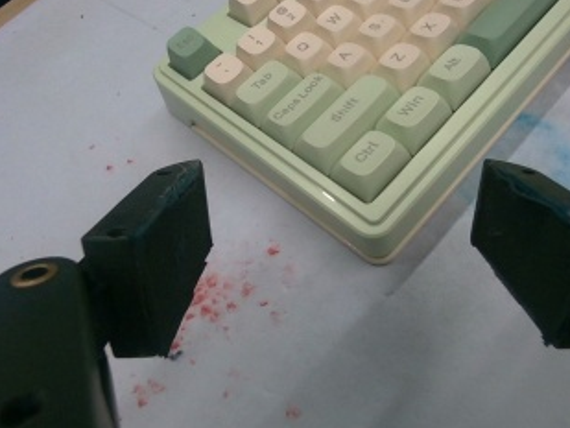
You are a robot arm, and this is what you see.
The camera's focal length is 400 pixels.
How much distance lies between the spot at pixel column 316, row 76 and the spot at pixel column 13, row 233, point to point (cm)? Roughly is fine. Answer: 17 cm
What's the distance to the spot at pixel column 397, row 109 from the camera position (cm)? Roughly is fine. Answer: 14 cm
What's the depth to the spot at pixel column 113, row 135 (cm)? Roughly is fine. Answer: 23 cm
i need the depth for the spot at pixel column 463, row 161
Give it in cm. Roughly is fine. Answer: 14 cm
